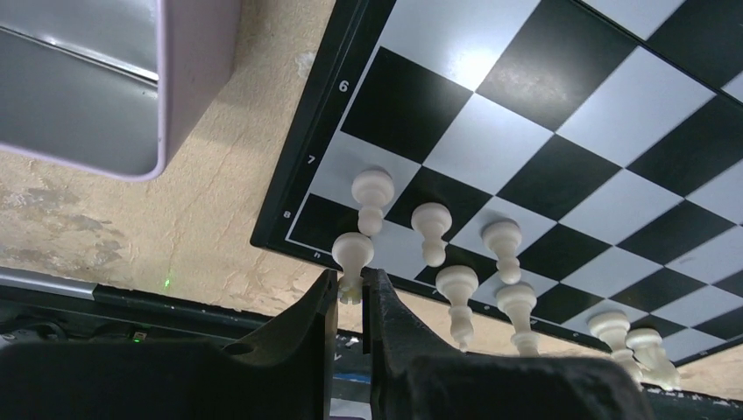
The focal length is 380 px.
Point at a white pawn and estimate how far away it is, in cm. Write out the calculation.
Pixel: (457, 283)
Endpoints: (452, 266), (471, 340)
Span in the image = sqrt((471 - 452)^2 + (340 - 266)^2) = 76 px
Real span ≈ 3.3 cm
Depth = focal length * real span / span in the image = 380 * 3.3 / 76 = 16.5 cm
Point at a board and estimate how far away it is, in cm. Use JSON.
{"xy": [542, 113], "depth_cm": 11.7}
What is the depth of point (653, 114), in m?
0.12
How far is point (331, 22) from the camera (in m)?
0.10
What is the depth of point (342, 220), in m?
0.16
